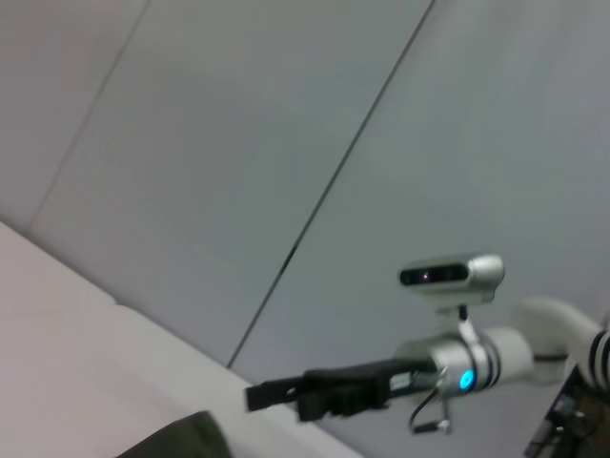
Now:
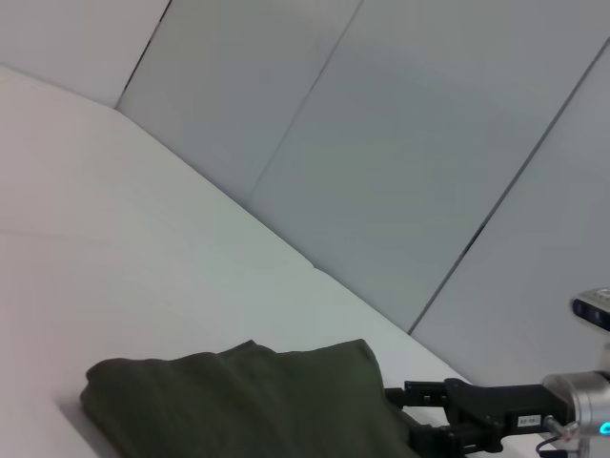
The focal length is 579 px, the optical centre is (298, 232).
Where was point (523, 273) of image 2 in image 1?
[338, 292]
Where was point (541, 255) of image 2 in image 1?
[354, 273]
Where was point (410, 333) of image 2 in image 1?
[229, 367]
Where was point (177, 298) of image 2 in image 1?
out of view
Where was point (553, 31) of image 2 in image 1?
[351, 42]
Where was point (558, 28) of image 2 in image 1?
[355, 39]
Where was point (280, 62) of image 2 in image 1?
[59, 64]
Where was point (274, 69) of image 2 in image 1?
[53, 72]
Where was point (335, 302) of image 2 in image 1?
[141, 348]
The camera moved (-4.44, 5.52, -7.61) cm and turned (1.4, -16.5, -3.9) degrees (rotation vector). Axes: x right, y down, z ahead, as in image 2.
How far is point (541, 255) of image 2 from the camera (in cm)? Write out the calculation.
In image 1: (354, 273)
Lens distortion: small
With the camera's turn undone = (354, 273) rotated by (-1.4, 16.5, 3.9) degrees = (529, 301)
Disparity in y = 301 − 255 = 46 px
Pixels from centre = 301 − 232 = 69 px
Depth = (focal length × move down − pixels from centre × move ahead) / disparity = (579 × 5.52 − 69 × (-7.61)) / 46 = (3196.08 − (-525.09)) / 46 = 3721.17 / 46 = 80.9 cm
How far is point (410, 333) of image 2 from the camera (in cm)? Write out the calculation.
In image 1: (229, 367)
Lens distortion: small
With the camera's turn undone = (229, 367) rotated by (-1.4, 16.5, 3.9) degrees = (387, 383)
Disparity in y = 383 − 333 = 50 px
Pixels from centre = 383 − 232 = 151 px
Depth = (focal length × move down − pixels from centre × move ahead) / disparity = (579 × 5.52 − 151 × (-7.61)) / 50 = (3196.08 − (-1149.11)) / 50 = 4345.19 / 50 = 86.9 cm
